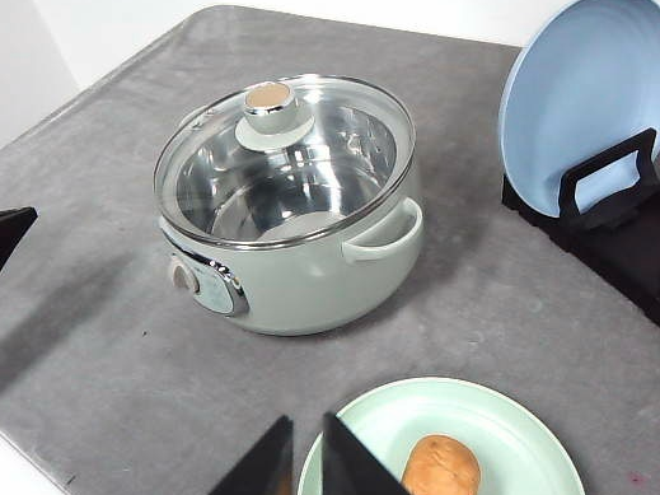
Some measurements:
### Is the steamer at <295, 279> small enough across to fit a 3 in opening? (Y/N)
N.

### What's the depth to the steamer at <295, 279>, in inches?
18 in.

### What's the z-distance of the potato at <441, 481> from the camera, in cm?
39 cm.

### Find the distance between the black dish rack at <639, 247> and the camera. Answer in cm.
54 cm.

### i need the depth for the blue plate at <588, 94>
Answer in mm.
538 mm.

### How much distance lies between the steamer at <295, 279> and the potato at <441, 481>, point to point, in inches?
7 in.

